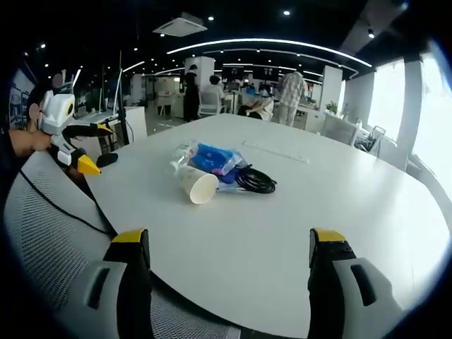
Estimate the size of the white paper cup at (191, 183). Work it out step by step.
True span ≈ 8.9 cm
Opposite edges: (178, 179), (215, 193)
Span in pixels = √((215 - 178)² + (193 - 179)²) = 40 px
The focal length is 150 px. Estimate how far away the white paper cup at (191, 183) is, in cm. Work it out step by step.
Distance = focal length · true span / span in pixels = 150 · 8.9 / 40 = 33.4 cm
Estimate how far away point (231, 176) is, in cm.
40.0
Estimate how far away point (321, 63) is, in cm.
355.8
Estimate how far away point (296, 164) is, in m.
0.521
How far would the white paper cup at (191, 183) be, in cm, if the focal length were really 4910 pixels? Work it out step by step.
Distance = focal length · true span / span in pixels = 4910 · 8.9 / 40 = 1092.5 cm
